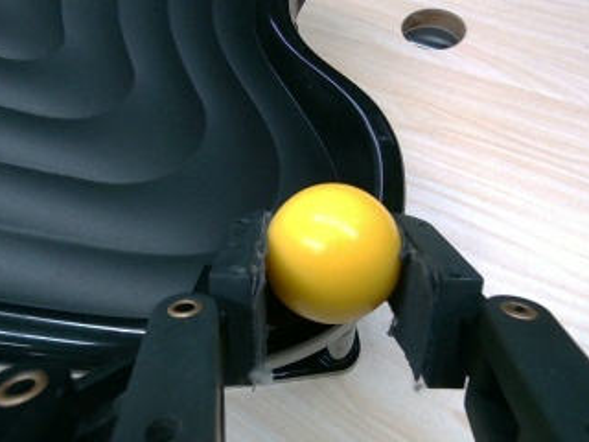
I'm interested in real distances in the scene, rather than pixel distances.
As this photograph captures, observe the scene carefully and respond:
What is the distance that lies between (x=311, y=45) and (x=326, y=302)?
0.283 m

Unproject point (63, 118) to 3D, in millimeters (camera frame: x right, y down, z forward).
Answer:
(-90, -40, 154)

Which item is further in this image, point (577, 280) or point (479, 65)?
point (479, 65)

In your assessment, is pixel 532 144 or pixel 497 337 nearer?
pixel 497 337

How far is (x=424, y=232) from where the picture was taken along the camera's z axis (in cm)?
9.4

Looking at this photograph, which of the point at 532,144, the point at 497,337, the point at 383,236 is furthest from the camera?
the point at 532,144

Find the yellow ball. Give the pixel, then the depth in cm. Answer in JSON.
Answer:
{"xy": [332, 249], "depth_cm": 8.6}

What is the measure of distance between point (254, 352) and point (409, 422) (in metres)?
0.151

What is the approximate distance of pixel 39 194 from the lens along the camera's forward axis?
138 millimetres

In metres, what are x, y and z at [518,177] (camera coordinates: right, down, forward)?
(0.140, -0.027, 0.249)

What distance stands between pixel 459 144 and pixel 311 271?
8.50 inches

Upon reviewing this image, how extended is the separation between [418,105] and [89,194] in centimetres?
22.6

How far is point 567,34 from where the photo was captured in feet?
0.992

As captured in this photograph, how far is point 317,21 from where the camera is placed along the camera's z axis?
1.098 feet

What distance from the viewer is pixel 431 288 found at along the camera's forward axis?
76mm

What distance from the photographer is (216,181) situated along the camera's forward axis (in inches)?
6.26

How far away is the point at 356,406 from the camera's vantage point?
199 mm

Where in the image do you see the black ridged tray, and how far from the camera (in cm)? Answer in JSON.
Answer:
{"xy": [87, 137], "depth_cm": 15.3}

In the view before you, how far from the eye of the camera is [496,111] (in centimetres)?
27.5
